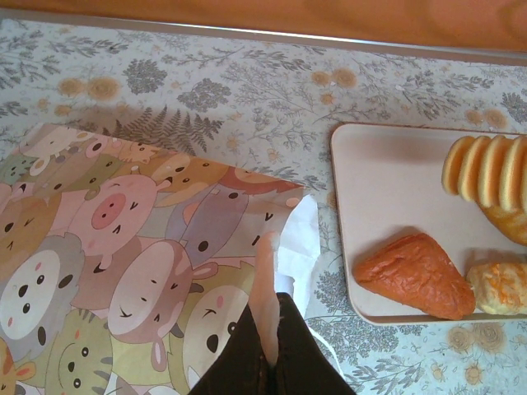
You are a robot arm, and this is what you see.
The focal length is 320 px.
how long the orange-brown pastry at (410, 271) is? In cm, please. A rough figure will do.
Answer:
12 cm
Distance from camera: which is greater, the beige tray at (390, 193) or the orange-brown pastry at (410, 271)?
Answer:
the beige tray
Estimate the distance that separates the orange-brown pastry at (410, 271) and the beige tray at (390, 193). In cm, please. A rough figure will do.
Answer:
12 cm
